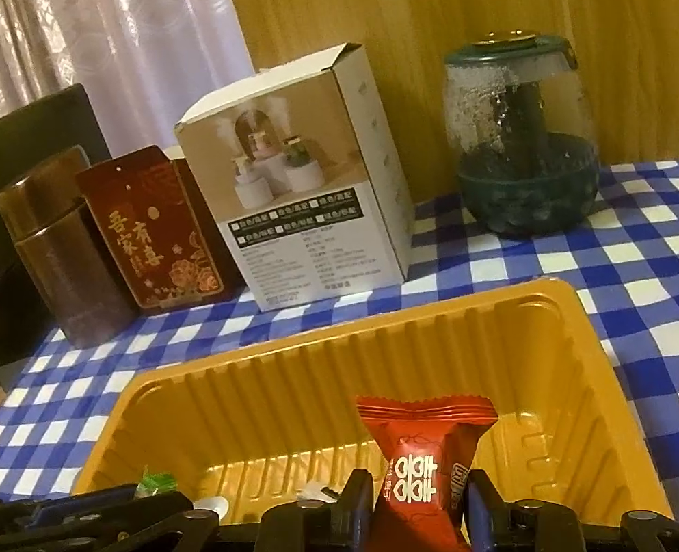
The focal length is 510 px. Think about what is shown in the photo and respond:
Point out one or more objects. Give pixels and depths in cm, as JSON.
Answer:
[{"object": "red-wrapped candy", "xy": [423, 461], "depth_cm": 12.5}]

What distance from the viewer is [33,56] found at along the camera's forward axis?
1.24m

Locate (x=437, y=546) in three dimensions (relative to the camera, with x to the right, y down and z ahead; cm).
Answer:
(2.3, 6.8, 11.4)

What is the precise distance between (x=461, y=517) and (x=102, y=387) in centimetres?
41.0

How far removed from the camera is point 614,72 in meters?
0.44

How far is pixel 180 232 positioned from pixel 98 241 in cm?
10.7

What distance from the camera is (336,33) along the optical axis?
456 mm

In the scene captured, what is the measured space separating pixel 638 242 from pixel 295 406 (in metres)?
0.30

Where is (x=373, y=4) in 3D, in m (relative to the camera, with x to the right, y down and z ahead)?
(0.022, -0.260, 0.438)

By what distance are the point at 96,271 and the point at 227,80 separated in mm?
990

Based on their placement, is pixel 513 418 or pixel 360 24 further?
pixel 360 24

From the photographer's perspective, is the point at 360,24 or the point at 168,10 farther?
the point at 168,10

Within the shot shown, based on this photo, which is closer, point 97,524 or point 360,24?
point 97,524

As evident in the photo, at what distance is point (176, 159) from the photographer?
17.14 inches

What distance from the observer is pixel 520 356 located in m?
0.25

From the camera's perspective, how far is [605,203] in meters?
0.43

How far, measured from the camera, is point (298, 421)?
0.29 meters

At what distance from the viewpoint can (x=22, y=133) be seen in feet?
2.22
